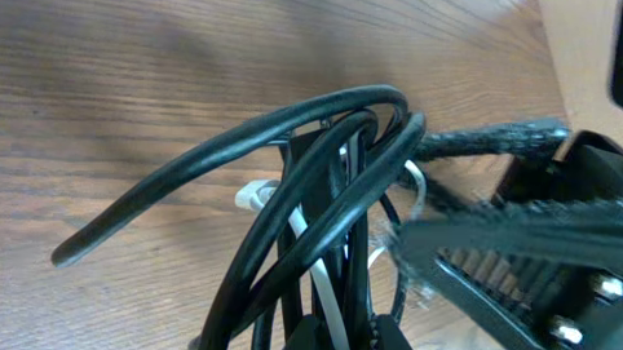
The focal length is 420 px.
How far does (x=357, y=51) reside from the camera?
464 millimetres

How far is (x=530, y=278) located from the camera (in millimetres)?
127

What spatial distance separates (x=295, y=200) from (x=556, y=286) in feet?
0.290

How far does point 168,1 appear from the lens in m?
0.345

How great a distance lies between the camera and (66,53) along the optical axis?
0.294 meters

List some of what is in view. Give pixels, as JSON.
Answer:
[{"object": "white strand", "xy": [326, 279]}]

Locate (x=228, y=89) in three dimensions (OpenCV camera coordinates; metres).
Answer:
(-0.068, -0.070, 0.358)

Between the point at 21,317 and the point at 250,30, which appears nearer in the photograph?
the point at 21,317

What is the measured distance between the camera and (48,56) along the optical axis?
0.941ft

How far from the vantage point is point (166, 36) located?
1.105 ft

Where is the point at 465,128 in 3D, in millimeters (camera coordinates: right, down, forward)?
(217, -65, 576)

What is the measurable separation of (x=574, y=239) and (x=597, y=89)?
803mm

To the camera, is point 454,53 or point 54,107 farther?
point 454,53

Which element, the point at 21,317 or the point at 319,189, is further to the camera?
the point at 21,317

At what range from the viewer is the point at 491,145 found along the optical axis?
0.566 feet

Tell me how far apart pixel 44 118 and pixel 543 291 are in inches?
11.51

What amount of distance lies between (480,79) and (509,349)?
0.557 metres

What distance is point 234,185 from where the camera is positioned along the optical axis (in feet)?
1.123
